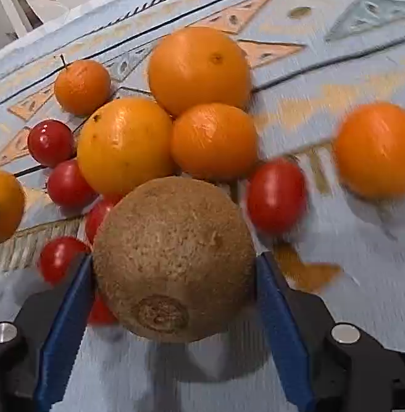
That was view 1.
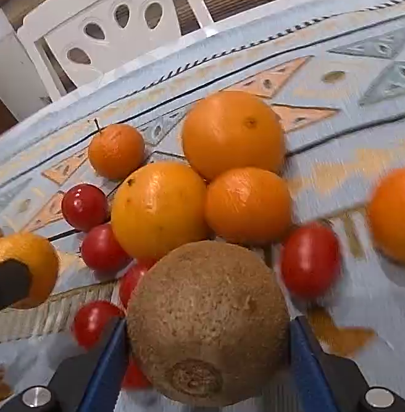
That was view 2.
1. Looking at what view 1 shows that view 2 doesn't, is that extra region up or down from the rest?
down
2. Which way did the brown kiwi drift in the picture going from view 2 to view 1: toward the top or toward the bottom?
toward the top
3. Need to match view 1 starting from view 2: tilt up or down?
down
